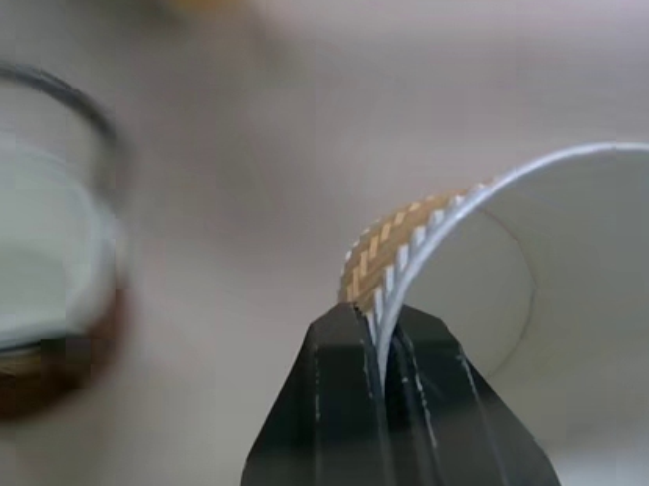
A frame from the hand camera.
Operator: Less than 28 centimeters between the lens and the spot at (286, 160)? Yes or no?
Robot: no
Operator: Less than 10 centimeters between the lens and the spot at (236, 97)? Yes or no?
Robot: no
Operator: Less than 20 centimeters between the lens and the spot at (566, 333)? Yes or no?
Robot: yes
Operator: Less than 7 centimeters between the lens and the spot at (502, 332)? Yes or no?
Robot: no
Operator: Less than 20 centimeters between the lens and the spot at (333, 64)? Yes or no?
Robot: no
Operator: Less than 5 centimeters between the lens and the spot at (362, 402)? Yes or no?
Robot: no
Operator: Tell me how far into the scene the spot at (8, 458) sits, measured from the camera. Use a full sentence.
Robot: In camera coordinates, the spot at (8, 458) has a depth of 24.9 centimeters.
Operator: What is the true 3D distance from the spot at (286, 160) to the spot at (8, 458)? Use a full sentence.
Robot: The distance of the spot at (286, 160) from the spot at (8, 458) is about 20.6 centimeters.
